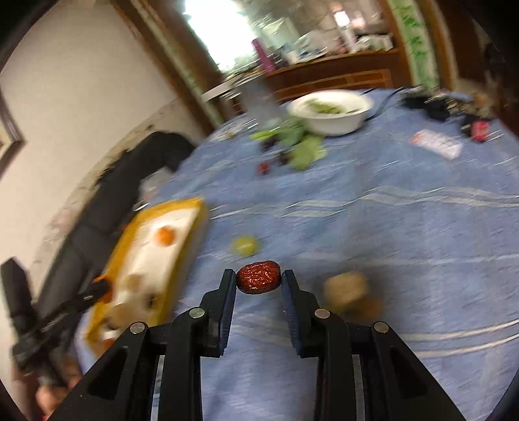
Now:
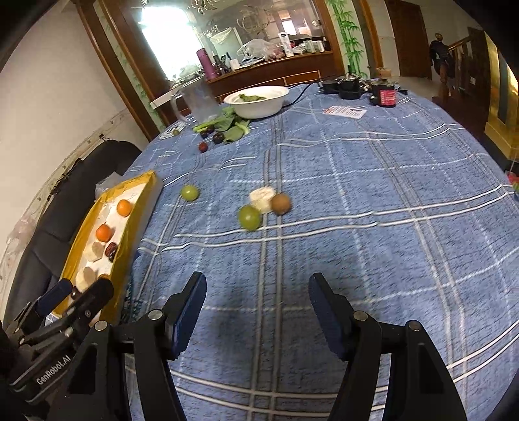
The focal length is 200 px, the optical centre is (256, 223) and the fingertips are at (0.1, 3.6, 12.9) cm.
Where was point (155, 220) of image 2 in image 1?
[202, 272]
